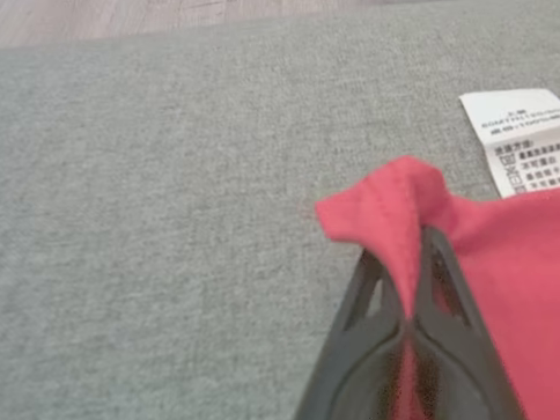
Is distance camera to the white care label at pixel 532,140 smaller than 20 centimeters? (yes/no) yes
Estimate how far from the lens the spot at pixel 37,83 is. Estimated at 21.2 centimeters.
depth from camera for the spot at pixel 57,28 Approximately 99.0 centimeters.
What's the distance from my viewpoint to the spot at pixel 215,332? Its depth is about 12.2 centimeters.
